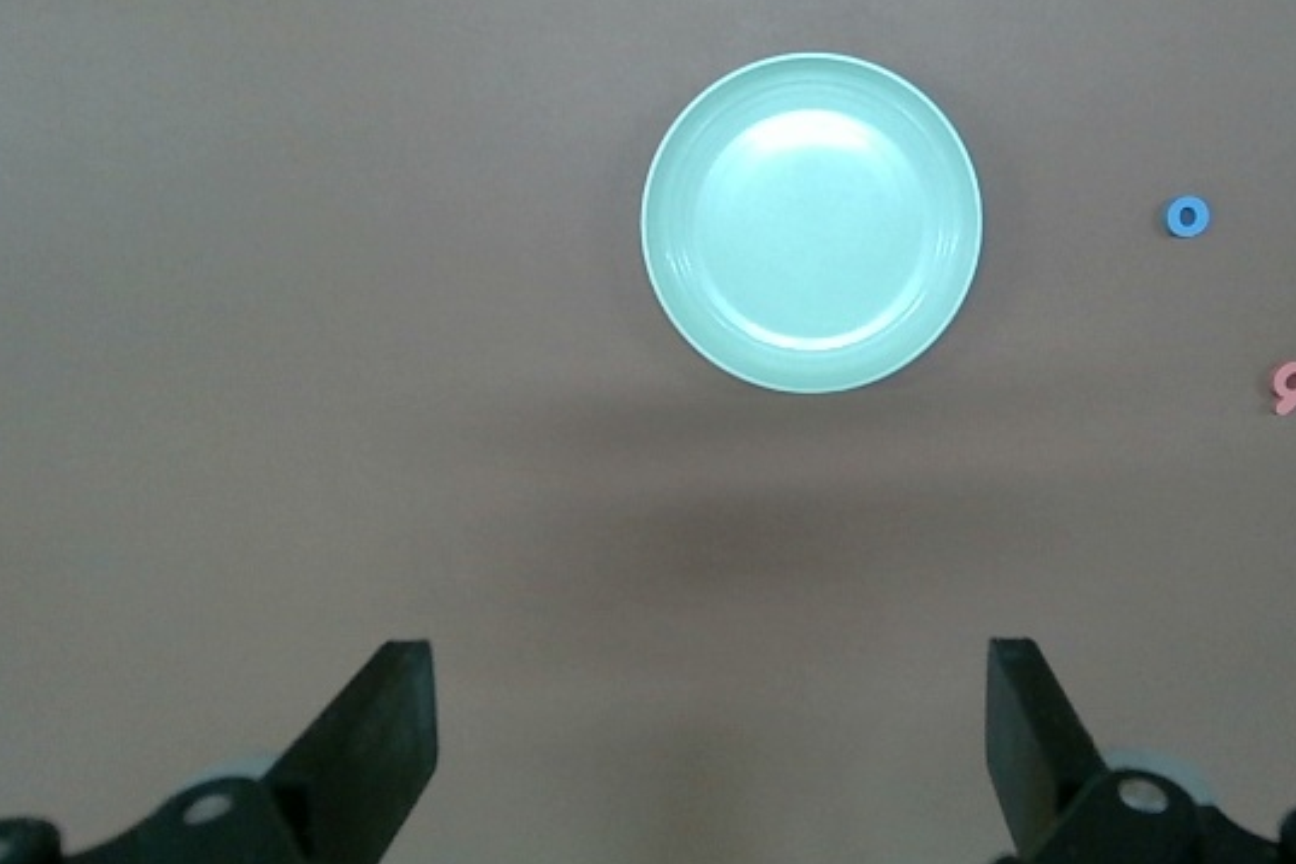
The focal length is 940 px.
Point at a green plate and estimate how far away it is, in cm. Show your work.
Position in the image: (809, 203)
Edges: (643, 223), (981, 223)
Size in the image = 981 - 643 = 338 px
Physical size: about 19.6 cm
Distance = focal length * physical size / size in the image = 940 * 19.6 / 338 = 54.5 cm
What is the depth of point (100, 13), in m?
0.556
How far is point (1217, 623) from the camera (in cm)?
60.1
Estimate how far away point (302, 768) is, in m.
0.115
